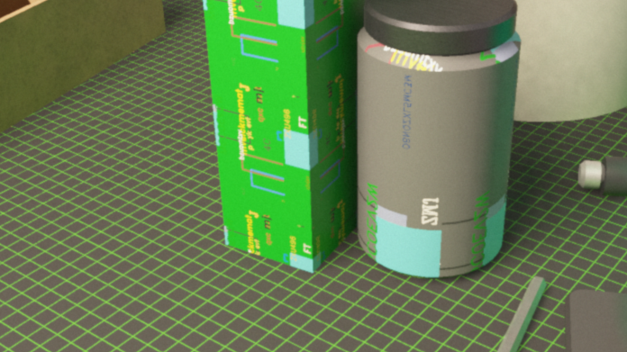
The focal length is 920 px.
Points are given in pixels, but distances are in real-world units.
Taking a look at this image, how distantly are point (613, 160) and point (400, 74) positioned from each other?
0.609 ft

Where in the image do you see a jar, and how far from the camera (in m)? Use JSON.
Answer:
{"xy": [435, 123], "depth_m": 0.440}

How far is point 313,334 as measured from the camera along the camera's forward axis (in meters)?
0.458

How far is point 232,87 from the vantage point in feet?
1.537

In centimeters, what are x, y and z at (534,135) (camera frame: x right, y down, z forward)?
(15.1, -2.8, 63.0)

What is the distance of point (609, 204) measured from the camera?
0.552 meters

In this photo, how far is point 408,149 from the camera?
0.451m

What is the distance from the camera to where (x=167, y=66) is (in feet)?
2.450

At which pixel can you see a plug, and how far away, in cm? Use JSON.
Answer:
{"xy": [611, 176], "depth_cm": 54.6}

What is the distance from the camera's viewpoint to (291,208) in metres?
0.486

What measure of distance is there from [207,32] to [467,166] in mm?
145

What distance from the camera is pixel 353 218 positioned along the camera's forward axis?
1.740ft

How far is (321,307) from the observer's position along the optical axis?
476 millimetres

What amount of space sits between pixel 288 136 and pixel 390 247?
8.1 cm

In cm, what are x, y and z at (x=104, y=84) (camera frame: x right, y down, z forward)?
(-16.3, -7.1, 72.0)
